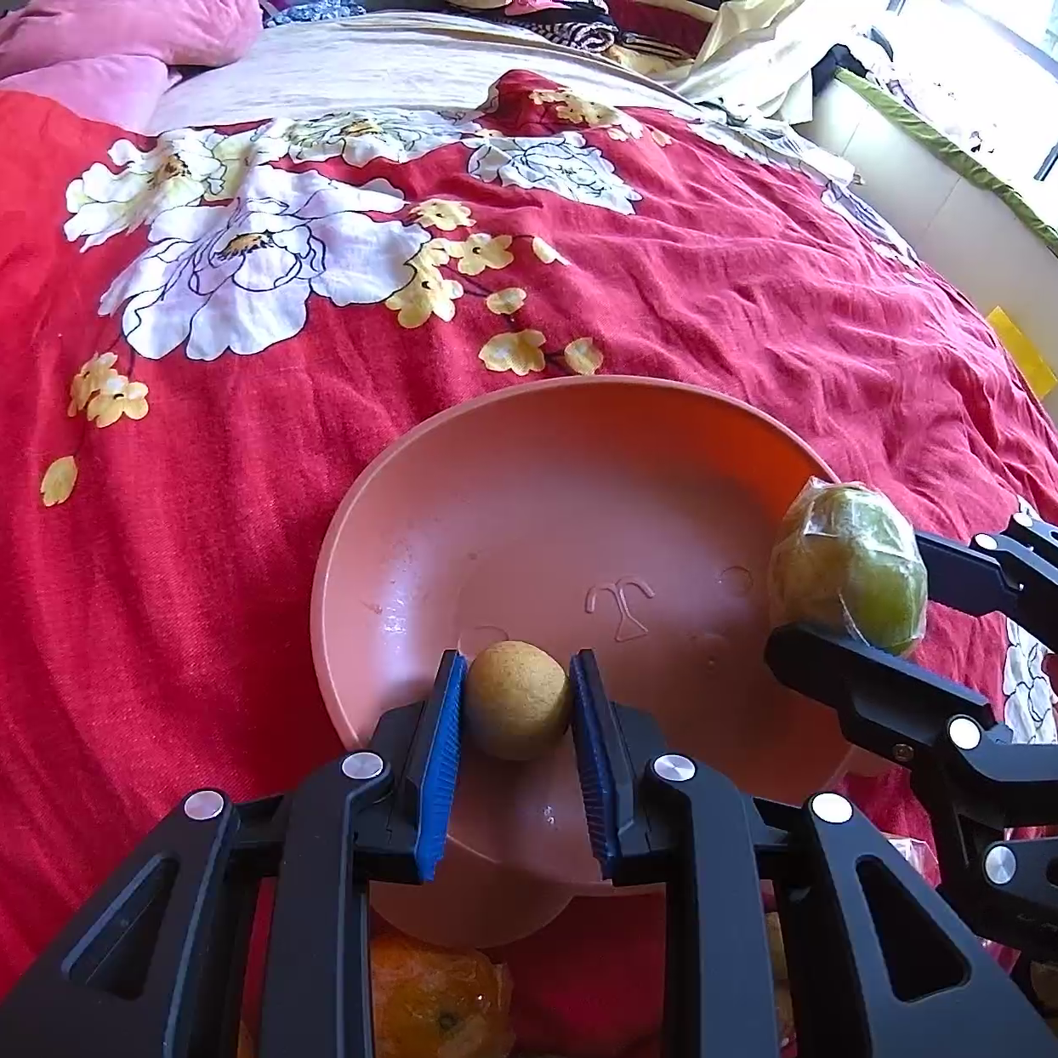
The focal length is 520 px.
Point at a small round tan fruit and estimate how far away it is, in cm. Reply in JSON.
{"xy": [518, 700], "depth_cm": 10.5}
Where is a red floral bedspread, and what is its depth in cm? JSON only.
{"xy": [91, 554], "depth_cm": 11.2}
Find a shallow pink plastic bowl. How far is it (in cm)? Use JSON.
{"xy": [431, 477], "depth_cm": 13.3}
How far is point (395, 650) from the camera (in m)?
0.118
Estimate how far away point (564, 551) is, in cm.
14.5
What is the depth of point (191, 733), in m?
0.103
